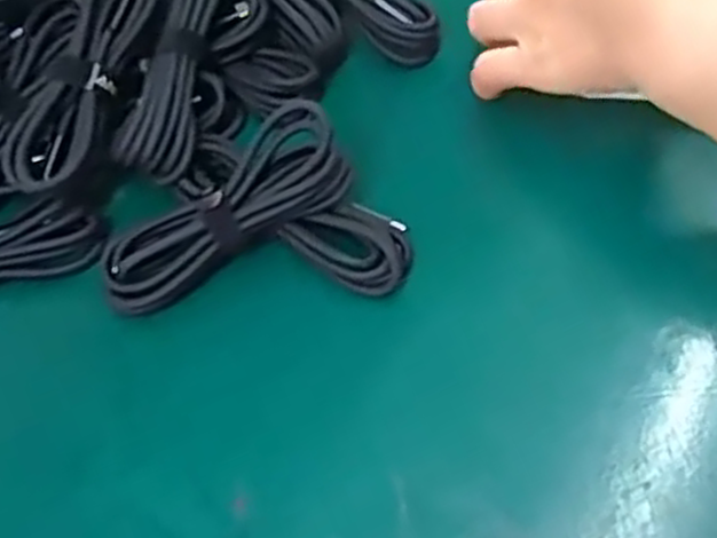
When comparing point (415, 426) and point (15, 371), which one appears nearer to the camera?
point (415, 426)

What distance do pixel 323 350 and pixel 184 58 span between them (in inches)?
5.49

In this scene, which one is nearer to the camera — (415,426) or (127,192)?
(415,426)

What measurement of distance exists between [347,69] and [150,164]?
102 mm

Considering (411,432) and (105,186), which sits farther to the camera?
(105,186)

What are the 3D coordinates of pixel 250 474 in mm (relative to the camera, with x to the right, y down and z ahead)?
(-39, 75, 331)

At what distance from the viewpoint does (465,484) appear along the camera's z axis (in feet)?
1.027

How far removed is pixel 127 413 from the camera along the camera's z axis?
13.98 inches

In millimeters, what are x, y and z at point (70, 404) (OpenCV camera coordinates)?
(-115, 54, 364)

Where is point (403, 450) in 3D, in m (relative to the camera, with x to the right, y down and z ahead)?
(0.017, 0.066, 0.322)

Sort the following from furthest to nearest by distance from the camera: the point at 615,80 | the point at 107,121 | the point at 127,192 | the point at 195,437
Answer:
the point at 127,192
the point at 107,121
the point at 195,437
the point at 615,80

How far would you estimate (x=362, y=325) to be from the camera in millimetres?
346

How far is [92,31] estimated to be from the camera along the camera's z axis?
0.373 meters

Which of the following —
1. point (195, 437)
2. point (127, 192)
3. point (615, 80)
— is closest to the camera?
point (615, 80)

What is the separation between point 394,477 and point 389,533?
1.9 centimetres

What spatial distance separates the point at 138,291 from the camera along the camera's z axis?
1.162 feet

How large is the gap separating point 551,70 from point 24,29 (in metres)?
0.234

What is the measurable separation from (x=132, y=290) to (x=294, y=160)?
0.082 m

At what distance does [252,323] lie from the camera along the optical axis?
0.359m

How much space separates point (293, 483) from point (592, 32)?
19.7 cm

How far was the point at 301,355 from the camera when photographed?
0.347m

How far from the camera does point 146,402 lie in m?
0.355

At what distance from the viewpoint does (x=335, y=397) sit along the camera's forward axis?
0.336 meters
